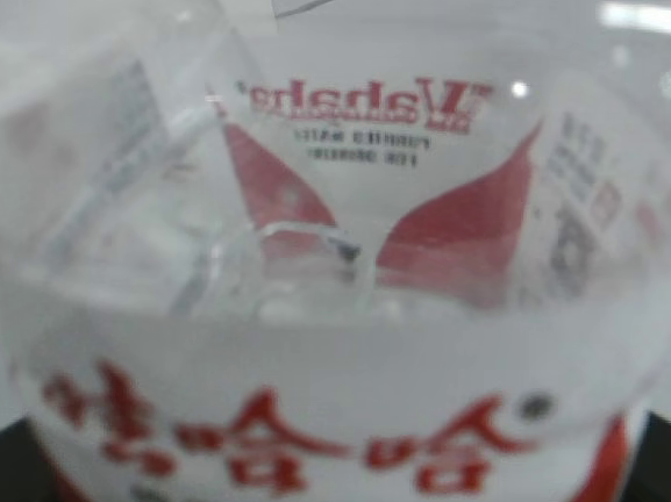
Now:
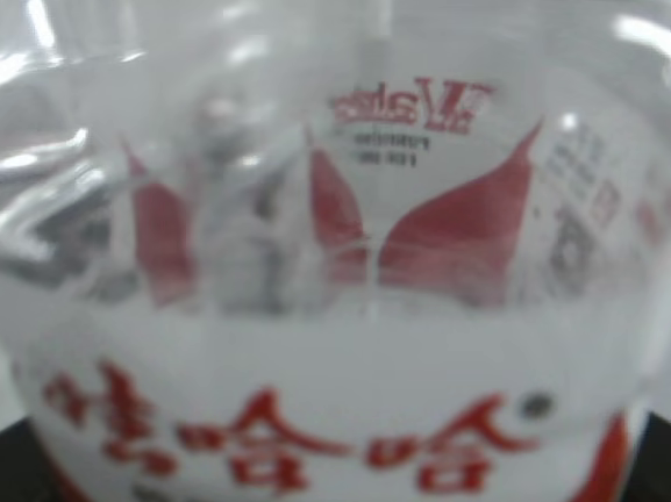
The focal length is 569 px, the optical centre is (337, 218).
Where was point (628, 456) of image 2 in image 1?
on the gripper
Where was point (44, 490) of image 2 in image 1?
on the gripper
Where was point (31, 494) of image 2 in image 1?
on the gripper
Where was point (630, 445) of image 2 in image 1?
on the gripper
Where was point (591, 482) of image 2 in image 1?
on the gripper
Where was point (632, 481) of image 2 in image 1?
on the gripper
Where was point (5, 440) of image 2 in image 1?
on the gripper
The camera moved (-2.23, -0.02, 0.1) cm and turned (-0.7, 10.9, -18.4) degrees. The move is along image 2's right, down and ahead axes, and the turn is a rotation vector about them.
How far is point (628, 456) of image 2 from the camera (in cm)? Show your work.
Same point in image 1: it moves with the camera, so can't triangulate
Estimated depth: about 6.6 cm
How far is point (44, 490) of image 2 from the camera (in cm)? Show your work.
Same point in image 1: it moves with the camera, so can't triangulate
Estimated depth: about 6.0 cm
